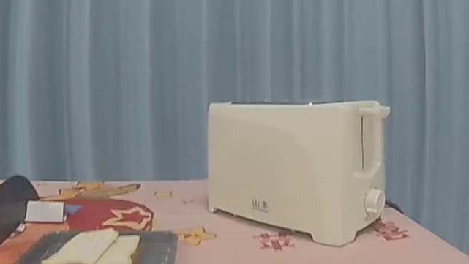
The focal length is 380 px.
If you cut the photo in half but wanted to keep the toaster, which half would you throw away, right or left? Left.
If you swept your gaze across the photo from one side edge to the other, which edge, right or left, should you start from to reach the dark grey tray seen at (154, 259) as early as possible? Left.
